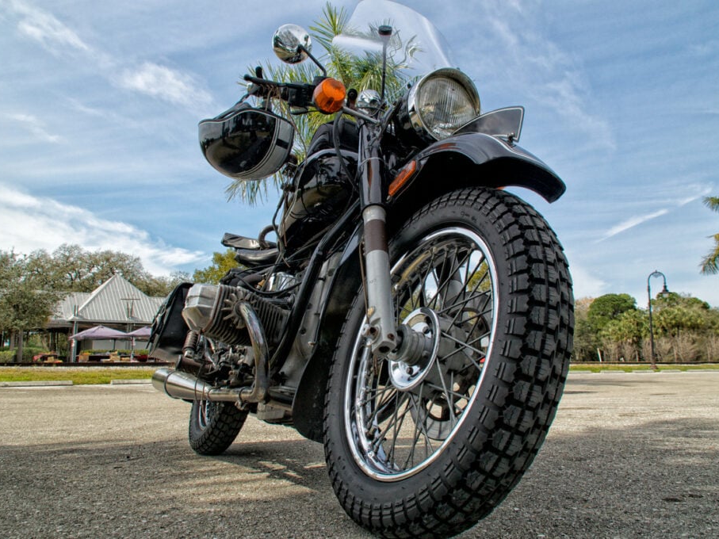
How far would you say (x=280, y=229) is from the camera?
2706 millimetres

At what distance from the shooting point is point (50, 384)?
33.2ft

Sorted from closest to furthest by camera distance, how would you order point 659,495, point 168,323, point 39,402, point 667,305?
point 659,495
point 168,323
point 39,402
point 667,305

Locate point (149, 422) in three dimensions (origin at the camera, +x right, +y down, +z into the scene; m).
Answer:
(-1.78, 1.30, 4.52)

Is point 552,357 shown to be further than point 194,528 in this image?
No

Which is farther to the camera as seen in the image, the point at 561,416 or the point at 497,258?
the point at 561,416

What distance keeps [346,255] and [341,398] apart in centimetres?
51

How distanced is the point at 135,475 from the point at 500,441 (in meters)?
1.82

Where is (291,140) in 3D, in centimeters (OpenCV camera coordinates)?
(-32, -60, 249)

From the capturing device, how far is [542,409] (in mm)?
1213

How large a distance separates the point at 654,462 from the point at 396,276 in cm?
176

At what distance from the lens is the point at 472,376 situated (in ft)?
5.46

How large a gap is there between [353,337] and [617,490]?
3.97ft

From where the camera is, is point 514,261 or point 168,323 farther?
point 168,323

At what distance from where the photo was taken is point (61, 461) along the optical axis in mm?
2679

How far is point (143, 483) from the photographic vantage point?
2.20m

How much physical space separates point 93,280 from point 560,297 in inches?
2310

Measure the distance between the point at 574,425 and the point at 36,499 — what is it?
356cm

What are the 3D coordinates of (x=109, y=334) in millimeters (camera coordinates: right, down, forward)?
(-14820, 3832, 31548)

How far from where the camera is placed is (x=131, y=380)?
11.2 meters

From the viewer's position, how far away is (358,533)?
5.02 ft

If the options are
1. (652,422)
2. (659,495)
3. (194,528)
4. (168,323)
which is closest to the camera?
(194,528)

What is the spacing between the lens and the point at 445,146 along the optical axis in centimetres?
168
